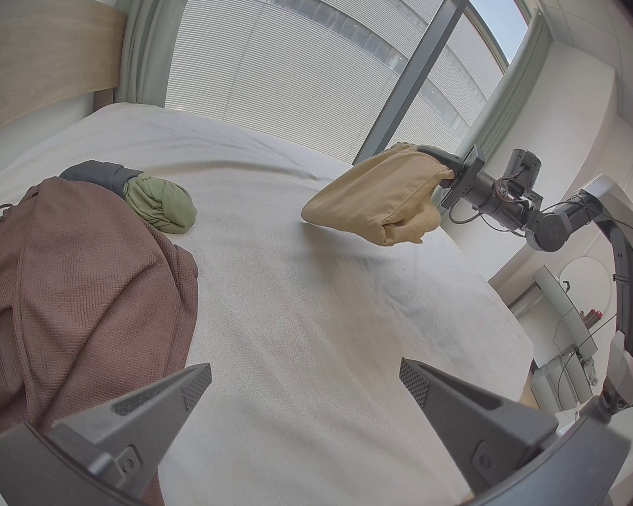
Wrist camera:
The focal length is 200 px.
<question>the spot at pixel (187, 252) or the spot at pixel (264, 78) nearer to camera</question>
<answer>The spot at pixel (187, 252).</answer>
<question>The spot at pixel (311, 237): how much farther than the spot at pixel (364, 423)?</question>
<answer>It's 0.224 metres deeper.</answer>
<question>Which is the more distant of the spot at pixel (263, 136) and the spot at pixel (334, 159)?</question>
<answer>Probably the spot at pixel (334, 159).</answer>
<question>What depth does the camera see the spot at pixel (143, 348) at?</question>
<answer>Around 0.131 metres.</answer>
